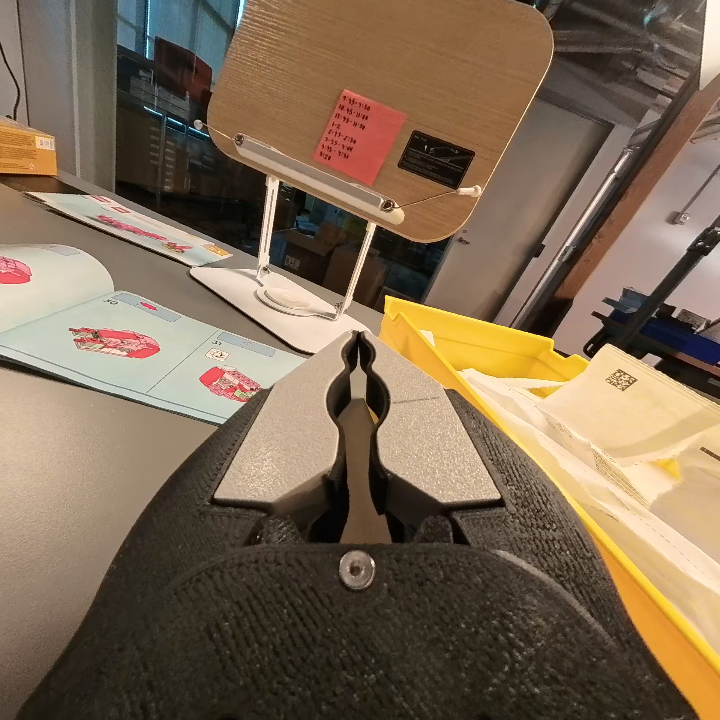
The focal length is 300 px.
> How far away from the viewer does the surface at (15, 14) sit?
About 215.9 cm.
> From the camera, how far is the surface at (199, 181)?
About 368.9 cm.
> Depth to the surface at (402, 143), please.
About 32.2 cm.
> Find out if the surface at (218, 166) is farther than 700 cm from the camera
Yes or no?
No.
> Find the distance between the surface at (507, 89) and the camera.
About 29.8 cm.
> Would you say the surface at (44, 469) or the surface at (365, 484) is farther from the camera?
The surface at (365, 484).
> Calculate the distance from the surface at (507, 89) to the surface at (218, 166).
About 456.2 cm.
